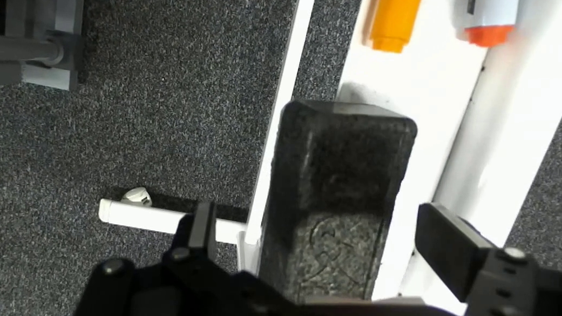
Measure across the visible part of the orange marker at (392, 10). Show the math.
Real span ~ 1.7 cm
Edges: (376, 7), (415, 16)
Span in pixels = sqrt((415 - 376)**2 + (16 - 7)**2) = 40 px
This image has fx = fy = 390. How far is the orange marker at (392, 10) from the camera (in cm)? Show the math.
Depth = focal length * real span / span in pixels = 390 * 1.7 / 40 = 16.6 cm
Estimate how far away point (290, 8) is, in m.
0.830
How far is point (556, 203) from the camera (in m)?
1.022
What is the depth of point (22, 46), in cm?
61.8
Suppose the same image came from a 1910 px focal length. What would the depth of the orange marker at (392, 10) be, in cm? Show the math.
Depth = focal length * real span / span in pixels = 1910 * 1.7 / 40 = 81.2 cm
